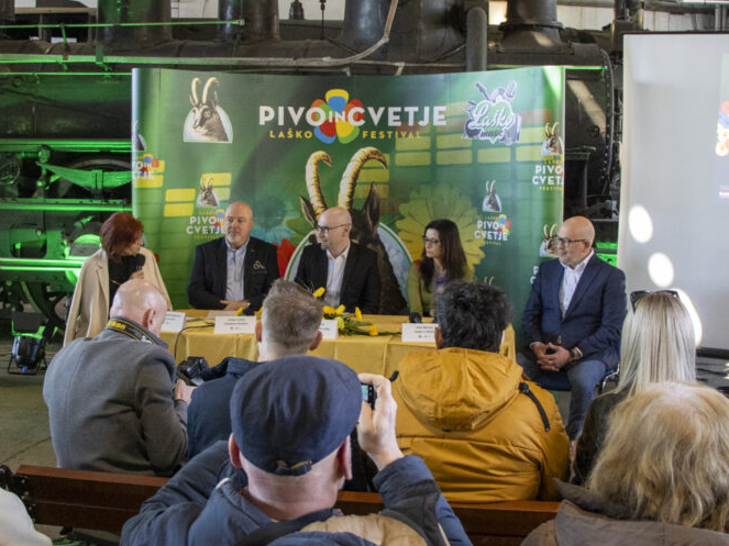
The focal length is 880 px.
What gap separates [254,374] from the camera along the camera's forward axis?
1397 millimetres

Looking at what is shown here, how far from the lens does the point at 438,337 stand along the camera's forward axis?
3.25 meters

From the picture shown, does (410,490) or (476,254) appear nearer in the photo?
(410,490)

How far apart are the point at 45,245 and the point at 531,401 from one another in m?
6.38

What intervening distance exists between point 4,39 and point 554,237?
633cm

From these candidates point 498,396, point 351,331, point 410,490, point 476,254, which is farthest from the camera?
point 476,254

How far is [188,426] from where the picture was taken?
2356 millimetres

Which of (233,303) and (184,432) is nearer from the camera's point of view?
(184,432)

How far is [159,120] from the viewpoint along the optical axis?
5.98m

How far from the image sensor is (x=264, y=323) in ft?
8.15

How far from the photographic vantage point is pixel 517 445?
2.24m

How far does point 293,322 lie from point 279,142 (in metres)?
3.88

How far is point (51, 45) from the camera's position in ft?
26.6

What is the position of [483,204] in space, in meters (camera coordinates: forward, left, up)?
(5.86, -0.79, 0.45)

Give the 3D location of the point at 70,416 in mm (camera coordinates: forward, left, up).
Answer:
(2565, 858, -420)

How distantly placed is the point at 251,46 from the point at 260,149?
6.70ft

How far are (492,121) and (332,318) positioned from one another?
6.78 ft

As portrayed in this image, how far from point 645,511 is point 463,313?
119cm

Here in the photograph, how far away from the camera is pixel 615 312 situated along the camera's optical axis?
14.8 feet

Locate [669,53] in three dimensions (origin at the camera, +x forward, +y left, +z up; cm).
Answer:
(475, -163, 118)

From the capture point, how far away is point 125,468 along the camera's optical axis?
2.59 meters

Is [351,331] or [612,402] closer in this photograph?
[612,402]

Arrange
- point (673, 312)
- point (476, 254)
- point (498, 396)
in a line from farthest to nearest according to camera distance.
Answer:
point (476, 254) → point (673, 312) → point (498, 396)
